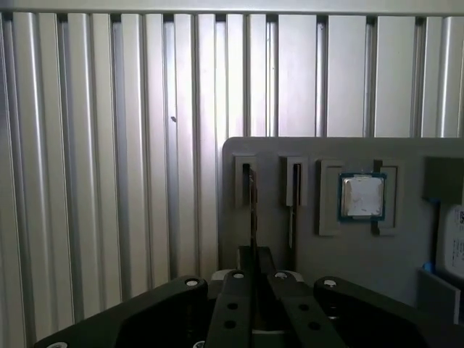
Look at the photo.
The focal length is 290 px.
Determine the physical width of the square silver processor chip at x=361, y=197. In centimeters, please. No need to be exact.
3
